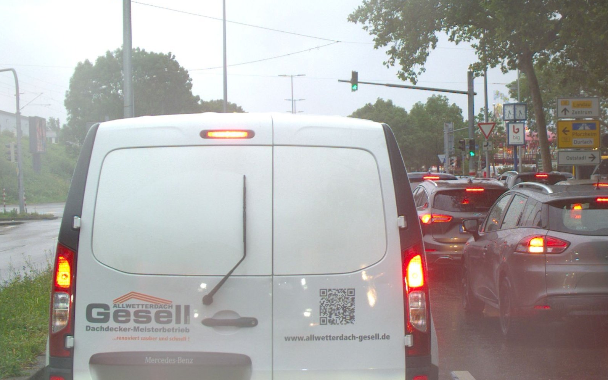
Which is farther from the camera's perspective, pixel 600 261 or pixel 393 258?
pixel 600 261

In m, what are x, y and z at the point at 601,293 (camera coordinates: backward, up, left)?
(-11.19, -0.88, -2.55)

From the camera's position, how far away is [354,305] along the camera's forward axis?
549cm

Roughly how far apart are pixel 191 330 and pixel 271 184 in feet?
2.28

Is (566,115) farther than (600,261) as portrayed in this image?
Yes

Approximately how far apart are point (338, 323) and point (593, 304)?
646 centimetres

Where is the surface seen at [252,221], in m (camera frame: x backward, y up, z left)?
(-5.50, -0.13, 0.22)

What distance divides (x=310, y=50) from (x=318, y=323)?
114 centimetres

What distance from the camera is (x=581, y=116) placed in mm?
43391

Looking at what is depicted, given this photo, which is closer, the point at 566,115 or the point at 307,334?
the point at 307,334

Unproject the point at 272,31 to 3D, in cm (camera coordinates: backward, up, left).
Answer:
(-551, 66, 13)

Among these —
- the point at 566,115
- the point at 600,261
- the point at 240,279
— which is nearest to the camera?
the point at 240,279

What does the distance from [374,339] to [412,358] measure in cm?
18

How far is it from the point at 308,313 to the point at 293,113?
2.77 ft

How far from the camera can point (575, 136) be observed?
43.4 m

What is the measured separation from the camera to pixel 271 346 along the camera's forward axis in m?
5.46

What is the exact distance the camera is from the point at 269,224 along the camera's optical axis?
18.0ft

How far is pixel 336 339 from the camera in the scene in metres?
5.50

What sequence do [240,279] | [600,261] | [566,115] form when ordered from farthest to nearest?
[566,115]
[600,261]
[240,279]

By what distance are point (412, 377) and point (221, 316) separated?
2.78 feet

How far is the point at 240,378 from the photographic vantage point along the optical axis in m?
5.48

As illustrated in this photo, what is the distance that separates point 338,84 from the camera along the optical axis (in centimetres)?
550

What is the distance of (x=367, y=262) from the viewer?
550cm
